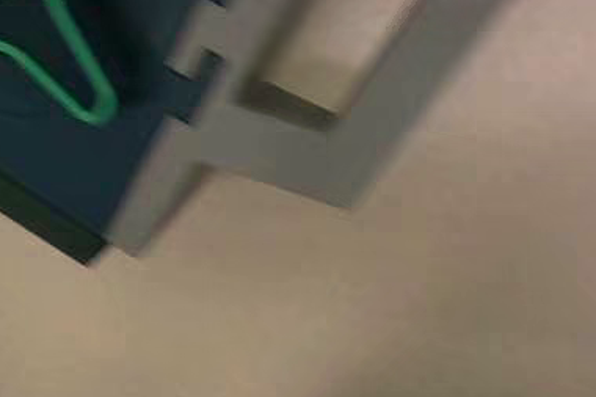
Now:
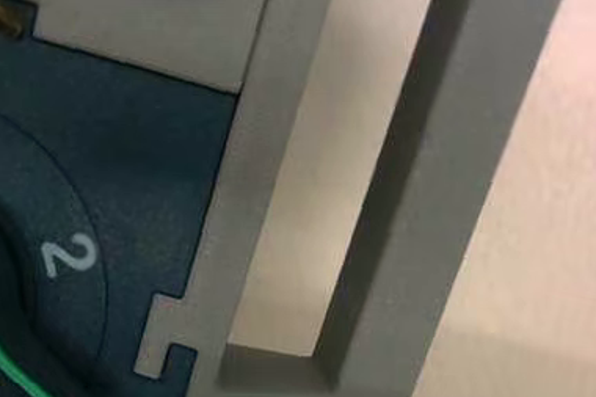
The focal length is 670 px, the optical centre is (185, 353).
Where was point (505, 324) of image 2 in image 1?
out of view
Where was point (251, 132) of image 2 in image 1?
out of view
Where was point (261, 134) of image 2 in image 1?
out of view
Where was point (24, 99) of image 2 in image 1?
out of view
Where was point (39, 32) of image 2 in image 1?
out of view
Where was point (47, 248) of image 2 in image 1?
out of view
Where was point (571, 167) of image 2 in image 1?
out of view
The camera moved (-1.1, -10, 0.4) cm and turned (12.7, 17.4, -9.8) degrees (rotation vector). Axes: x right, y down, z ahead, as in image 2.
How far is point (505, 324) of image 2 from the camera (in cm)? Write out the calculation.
Match in image 1: out of view, so can't triangulate
Depth by eye ≈ 20.7 cm
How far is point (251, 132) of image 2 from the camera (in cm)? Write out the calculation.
Match in image 1: out of view, so can't triangulate
Depth by eye ≈ 11.2 cm
